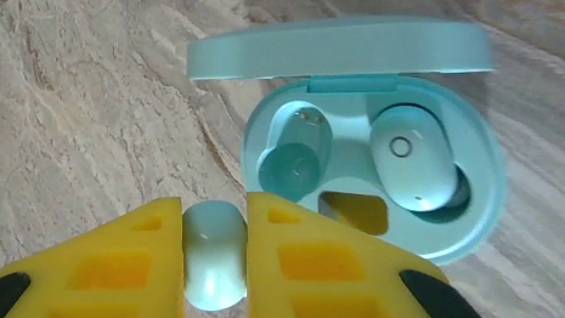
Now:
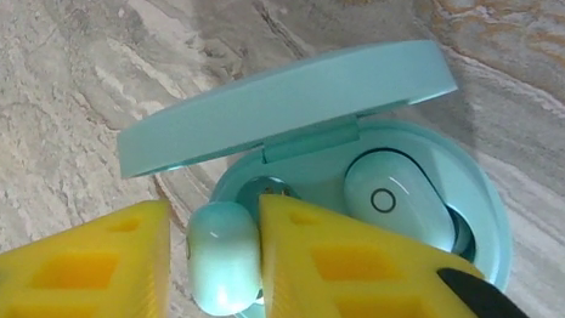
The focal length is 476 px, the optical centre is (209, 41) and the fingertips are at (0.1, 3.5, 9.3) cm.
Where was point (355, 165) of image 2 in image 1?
[382, 115]
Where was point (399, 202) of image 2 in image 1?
[414, 150]
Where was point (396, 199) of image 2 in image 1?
[412, 147]
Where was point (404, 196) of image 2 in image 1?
[419, 145]
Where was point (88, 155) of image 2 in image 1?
[144, 108]
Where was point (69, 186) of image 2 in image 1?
[129, 134]
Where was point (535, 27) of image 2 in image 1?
out of view
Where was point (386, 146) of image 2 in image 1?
[409, 103]
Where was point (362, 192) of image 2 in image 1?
[385, 137]
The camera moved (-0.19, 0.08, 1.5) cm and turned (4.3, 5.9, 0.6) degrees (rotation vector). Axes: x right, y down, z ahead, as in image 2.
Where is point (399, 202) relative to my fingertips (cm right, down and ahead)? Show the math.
Same point in image 1: (414, 150)
Lens distortion: small
With the camera's turn undone = (414, 150) rotated by (-4.3, -5.9, -0.6) degrees = (363, 182)
Disparity in x = 363 - 399 = -36 px
Pixels from centre = 363 - 209 = 154 px
Depth = (focal length * move right - pixels from centre * move ahead) / disparity = (476 * (-0.19) - 154 * 1.5) / (-36) = (-90.44 - 231) / (-36) = -321.44 / (-36) = 8.9 cm
Right of the camera = (x - centre x) * depth / focal length = (399 - 209) * 8.9 / 476 = 3.6 cm
Down from the camera = (y - centre y) * depth / focal length = (202 - 41) * 8.9 / 476 = 3.0 cm
Offset = (right, down, depth) - fingertips = (3.6, 3.0, 8.9) - (0.1, 3.5, 9.3) = (3.5, -0.5, -0.4) cm
Between the fingers? maybe
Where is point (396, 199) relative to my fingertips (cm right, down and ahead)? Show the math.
Same point in image 1: (412, 147)
Lens distortion: small
With the camera's turn undone = (412, 147) rotated by (-4.3, -5.9, -0.6) degrees = (361, 179)
Disparity in x = 361 - 396 = -35 px
Pixels from centre = 361 - 209 = 152 px
Depth = (focal length * move right - pixels from centre * move ahead) / disparity = (476 * (-0.19) - 152 * 1.5) / (-35) = (-90.44 - 228) / (-35) = -318.44 / (-35) = 9.1 cm
Right of the camera = (x - centre x) * depth / focal length = (396 - 209) * 9.1 / 476 = 3.6 cm
Down from the camera = (y - centre y) * depth / focal length = (199 - 41) * 9.1 / 476 = 3.0 cm
Offset = (right, down, depth) - fingertips = (3.6, 3.0, 9.1) - (0.1, 3.5, 9.3) = (3.5, -0.5, -0.2) cm
Between the fingers? maybe
